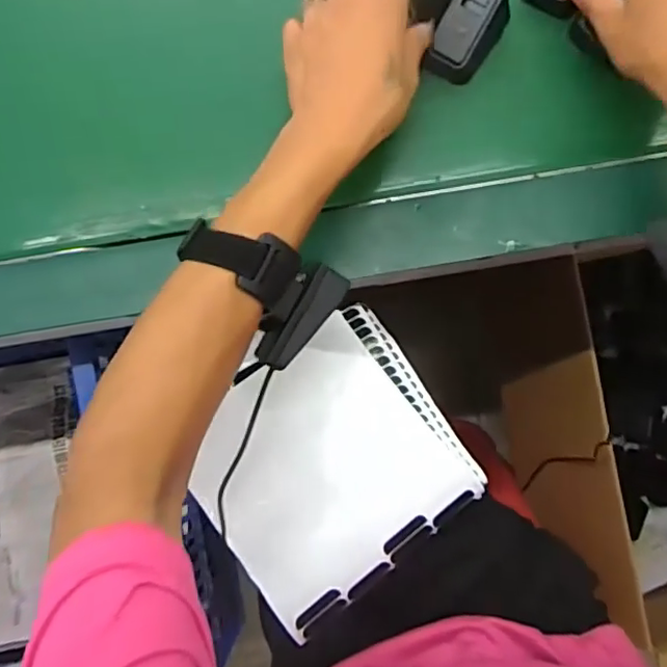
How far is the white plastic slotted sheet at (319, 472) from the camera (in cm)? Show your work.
Endpoints: (246, 356), (393, 567)
Physical size ≈ 18.8 cm
Size in pixels = √((393 − 246)² + (567 − 356)²) = 257 px
Focal length ≈ 620 px
Depth = focal length × physical size ÷ size in pixels = 620 × 18.8 ÷ 257 = 45.4 cm
